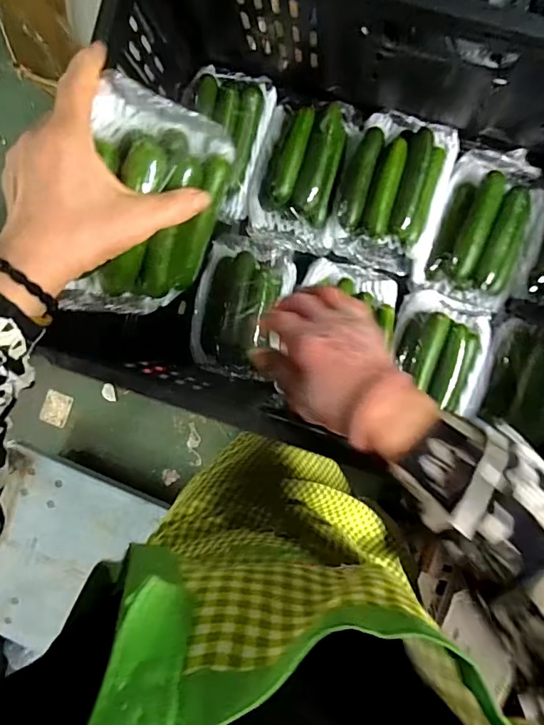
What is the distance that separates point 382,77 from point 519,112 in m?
0.163

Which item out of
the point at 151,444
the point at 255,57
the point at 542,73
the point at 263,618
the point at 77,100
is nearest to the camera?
the point at 263,618

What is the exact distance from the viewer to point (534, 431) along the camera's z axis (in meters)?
0.547

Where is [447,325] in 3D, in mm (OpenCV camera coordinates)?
(200, -42, 546)

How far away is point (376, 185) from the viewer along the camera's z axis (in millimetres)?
549

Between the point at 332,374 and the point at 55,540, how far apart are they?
44.41 inches

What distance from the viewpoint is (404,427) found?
33.4 centimetres

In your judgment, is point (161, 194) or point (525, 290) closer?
point (161, 194)

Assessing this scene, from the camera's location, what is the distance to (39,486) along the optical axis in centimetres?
117.2

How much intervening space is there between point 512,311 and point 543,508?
362 mm

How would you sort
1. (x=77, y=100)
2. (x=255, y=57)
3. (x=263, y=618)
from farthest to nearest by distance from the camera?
1. (x=255, y=57)
2. (x=77, y=100)
3. (x=263, y=618)

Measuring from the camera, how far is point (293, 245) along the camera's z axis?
61.1 cm

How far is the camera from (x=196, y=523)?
0.478 metres

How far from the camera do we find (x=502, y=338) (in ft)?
1.876

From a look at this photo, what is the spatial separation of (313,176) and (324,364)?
307 mm

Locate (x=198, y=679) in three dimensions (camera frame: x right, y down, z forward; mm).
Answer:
(-24, 105, 158)

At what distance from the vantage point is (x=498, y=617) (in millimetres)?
304

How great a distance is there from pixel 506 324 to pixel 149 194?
45.2cm

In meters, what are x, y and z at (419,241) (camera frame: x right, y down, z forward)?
(0.175, -0.144, 0.571)

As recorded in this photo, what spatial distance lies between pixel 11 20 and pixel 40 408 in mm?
913

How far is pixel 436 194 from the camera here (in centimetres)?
56.7

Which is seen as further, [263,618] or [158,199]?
[158,199]

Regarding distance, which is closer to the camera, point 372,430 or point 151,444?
point 372,430
